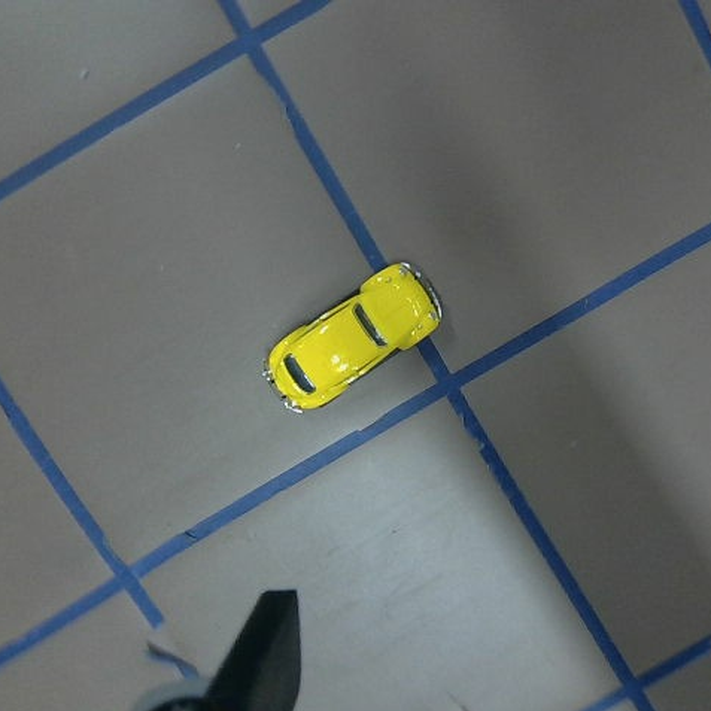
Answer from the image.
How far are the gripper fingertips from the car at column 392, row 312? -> 252 millimetres
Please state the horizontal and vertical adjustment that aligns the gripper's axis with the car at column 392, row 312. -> 46 millimetres left, then 60 millimetres up
